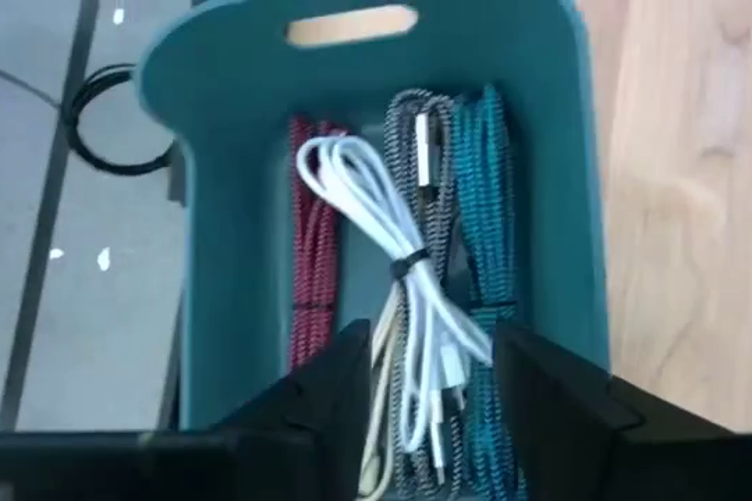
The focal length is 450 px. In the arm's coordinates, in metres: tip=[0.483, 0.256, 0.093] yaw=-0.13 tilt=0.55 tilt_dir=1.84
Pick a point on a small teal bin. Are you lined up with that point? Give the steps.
Small teal bin: pixel (227, 81)
Going straight down, the gripper lands at: (450, 330)
Error right in the image ≈ -0.080 m
Error up in the image ≈ 0.092 m
Image right, in the arm's axes = (cos(yaw), sin(yaw)) = (cos(-0.13), sin(-0.13)) = (0.992, -0.130)
Image up, in the arm's axes = (-sin(yaw), cos(yaw)) = (0.130, 0.992)
Move = error right · image right + error up · image up = -0.080 · (0.992, -0.130) + 0.092 · (0.130, 0.992) = (-0.067, 0.102) m
Goal = tip + move = (0.483, 0.256) + (-0.067, 0.102) = (0.416, 0.358) m
Length of the move = √((-0.067)² + 0.102²) = 0.122 m
Lined up (within 0.02 m)? 0.122 ≥ 0.02, so no
